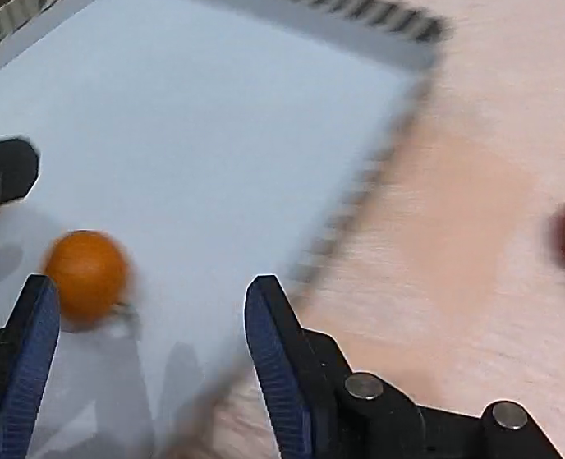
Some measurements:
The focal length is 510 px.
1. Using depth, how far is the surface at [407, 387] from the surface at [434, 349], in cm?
1.8 centimetres
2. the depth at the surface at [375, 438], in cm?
7.4 centimetres
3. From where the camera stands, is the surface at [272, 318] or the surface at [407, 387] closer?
the surface at [272, 318]
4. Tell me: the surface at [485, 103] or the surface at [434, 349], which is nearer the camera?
the surface at [434, 349]
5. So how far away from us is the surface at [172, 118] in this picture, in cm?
23.6 centimetres
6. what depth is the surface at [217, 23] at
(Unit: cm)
27.9 centimetres
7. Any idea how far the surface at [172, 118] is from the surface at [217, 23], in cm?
8.2 centimetres
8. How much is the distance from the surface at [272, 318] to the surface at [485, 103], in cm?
20.0 centimetres
